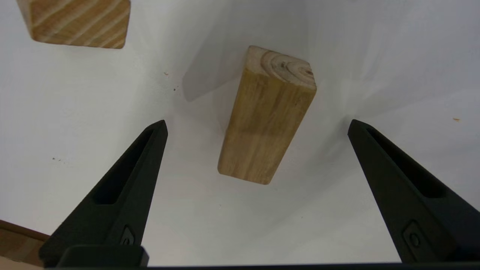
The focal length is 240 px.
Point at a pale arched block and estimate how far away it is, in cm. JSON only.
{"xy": [268, 116], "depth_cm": 10.2}
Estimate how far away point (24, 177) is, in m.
0.202
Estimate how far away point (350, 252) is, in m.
0.227
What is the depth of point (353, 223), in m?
0.198
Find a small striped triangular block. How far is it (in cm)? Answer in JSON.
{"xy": [78, 22], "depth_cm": 10.1}
